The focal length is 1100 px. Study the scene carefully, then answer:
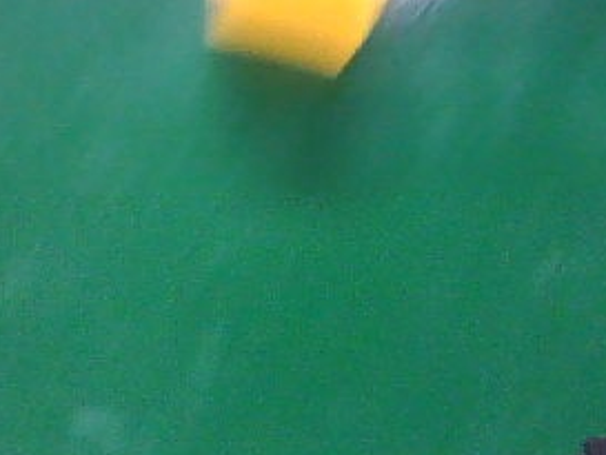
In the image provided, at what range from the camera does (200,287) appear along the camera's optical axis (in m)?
0.24

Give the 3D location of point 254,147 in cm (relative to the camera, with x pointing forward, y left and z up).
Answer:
(24.8, 1.1, 1.8)

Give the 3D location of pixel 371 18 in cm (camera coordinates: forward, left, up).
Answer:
(25.2, -1.6, 4.8)

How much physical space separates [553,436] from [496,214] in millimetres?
51

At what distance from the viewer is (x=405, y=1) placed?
0.25 m

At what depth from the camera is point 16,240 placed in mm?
242

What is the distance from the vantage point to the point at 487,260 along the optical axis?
9.88 inches

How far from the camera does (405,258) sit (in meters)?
0.25

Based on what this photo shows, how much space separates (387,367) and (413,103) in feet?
0.20

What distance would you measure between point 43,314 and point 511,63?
0.12 metres

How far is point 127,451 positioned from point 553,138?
0.391ft

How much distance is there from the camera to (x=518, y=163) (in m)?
0.25

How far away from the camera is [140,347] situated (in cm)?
24.2

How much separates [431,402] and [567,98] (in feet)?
0.25

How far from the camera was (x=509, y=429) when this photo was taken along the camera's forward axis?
0.816 feet

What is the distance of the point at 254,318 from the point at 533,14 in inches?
3.75

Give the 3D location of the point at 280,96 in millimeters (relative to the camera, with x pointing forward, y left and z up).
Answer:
(250, 5, 30)

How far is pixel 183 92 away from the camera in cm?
24.8
